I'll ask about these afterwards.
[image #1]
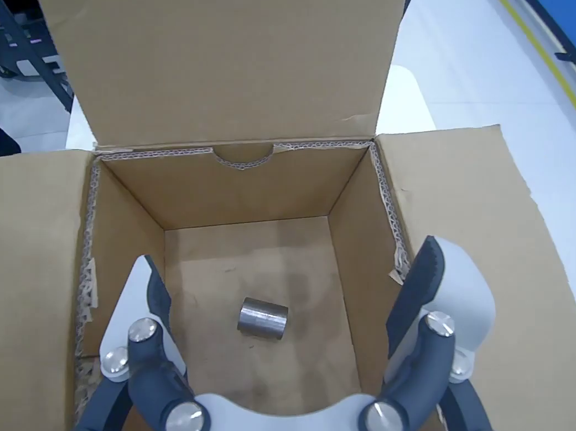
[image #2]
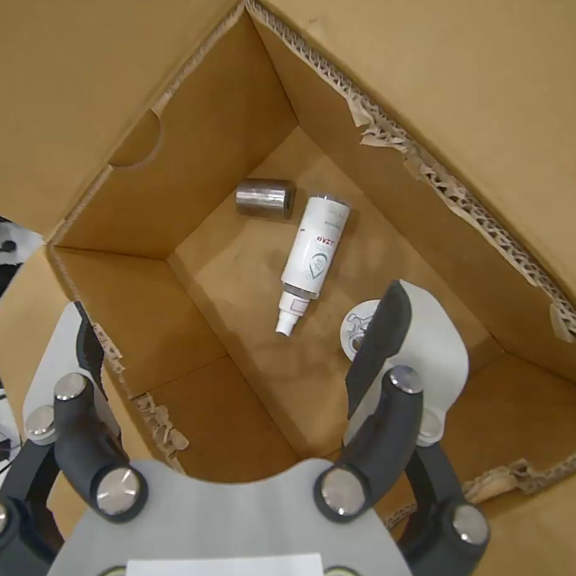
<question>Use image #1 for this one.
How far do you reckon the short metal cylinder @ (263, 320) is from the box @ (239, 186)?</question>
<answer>about 14.4 centimeters</answer>
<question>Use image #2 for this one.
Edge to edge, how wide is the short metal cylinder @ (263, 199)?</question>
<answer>about 3.8 centimeters</answer>
